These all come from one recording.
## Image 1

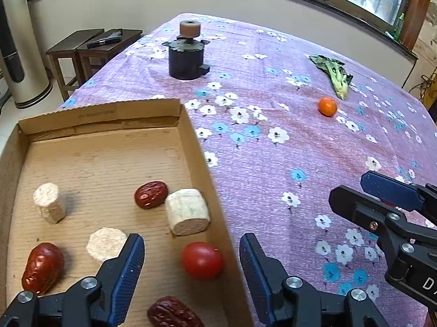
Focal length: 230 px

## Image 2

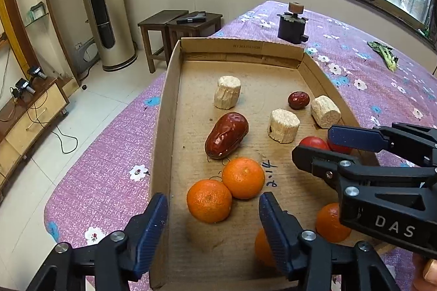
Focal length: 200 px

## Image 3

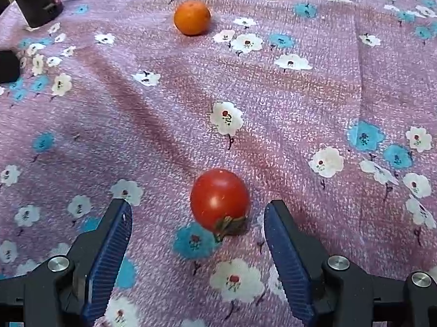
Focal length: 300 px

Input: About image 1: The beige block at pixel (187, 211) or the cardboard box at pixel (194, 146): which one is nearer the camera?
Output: the beige block
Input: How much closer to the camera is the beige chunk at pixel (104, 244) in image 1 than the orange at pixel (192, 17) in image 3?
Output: 90 mm
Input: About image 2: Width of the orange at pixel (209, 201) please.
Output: about 32 mm
